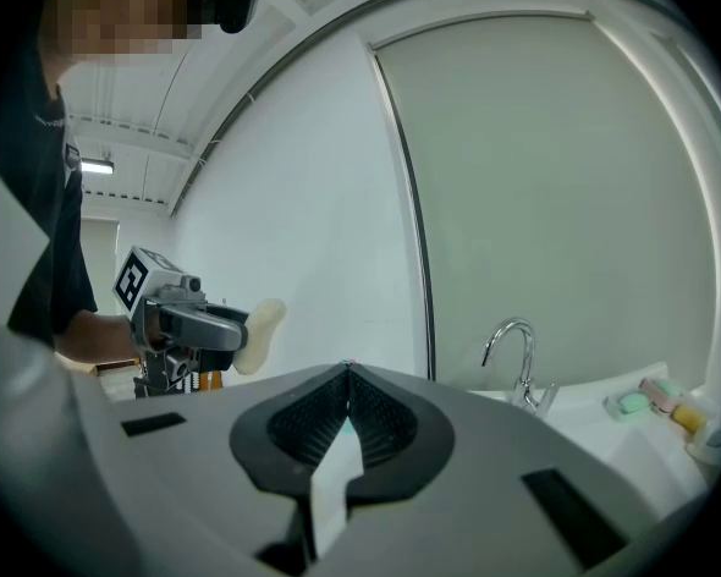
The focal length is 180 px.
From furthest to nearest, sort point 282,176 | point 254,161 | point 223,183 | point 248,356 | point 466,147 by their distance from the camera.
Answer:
point 223,183
point 254,161
point 282,176
point 466,147
point 248,356

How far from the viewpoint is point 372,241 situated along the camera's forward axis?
53.1cm

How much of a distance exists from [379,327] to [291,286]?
395 millimetres

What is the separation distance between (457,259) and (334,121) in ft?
2.362

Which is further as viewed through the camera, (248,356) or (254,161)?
(254,161)

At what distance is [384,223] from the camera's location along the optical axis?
50.8 cm

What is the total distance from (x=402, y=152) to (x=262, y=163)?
2.498 feet

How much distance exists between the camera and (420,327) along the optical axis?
56.5 centimetres

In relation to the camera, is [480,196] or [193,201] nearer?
[480,196]

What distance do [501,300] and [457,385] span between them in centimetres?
34.5

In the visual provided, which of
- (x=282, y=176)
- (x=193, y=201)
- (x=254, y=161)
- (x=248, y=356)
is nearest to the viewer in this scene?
(x=248, y=356)

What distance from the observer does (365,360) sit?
1.848ft

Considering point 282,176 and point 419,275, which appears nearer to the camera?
point 419,275

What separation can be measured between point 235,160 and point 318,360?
1443mm

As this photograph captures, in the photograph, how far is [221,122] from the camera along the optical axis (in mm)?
1005

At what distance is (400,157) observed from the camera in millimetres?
553

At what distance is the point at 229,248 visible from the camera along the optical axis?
1001mm

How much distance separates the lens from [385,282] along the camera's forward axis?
1.702 feet

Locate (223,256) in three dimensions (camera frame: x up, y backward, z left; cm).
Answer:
(20.8, -105.6, 92.8)

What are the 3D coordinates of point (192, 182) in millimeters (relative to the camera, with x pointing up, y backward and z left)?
(1394, -1708, 2268)

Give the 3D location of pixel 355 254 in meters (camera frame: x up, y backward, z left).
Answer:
(0.104, -0.563, 0.017)

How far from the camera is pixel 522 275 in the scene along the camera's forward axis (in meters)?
0.483

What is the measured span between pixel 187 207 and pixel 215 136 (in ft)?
3.815
